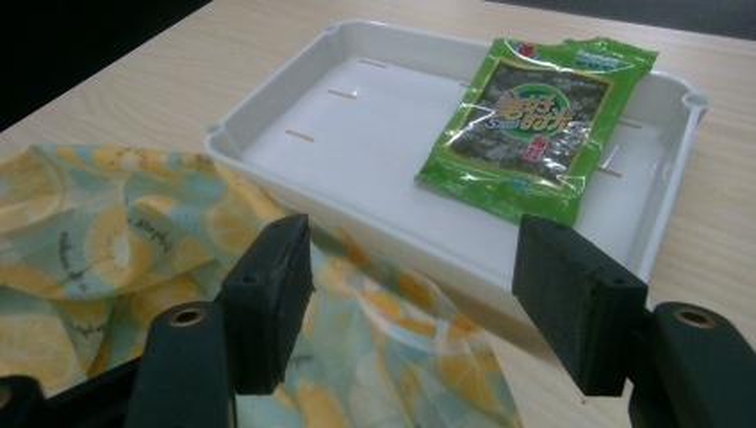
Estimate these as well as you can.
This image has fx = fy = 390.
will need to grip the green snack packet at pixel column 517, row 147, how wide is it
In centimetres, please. 10.4
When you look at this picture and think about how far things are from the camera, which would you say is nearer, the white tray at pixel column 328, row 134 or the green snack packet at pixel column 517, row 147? green snack packet
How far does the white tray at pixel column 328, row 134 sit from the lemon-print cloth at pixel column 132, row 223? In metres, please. 0.181
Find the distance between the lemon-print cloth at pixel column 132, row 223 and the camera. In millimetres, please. 206
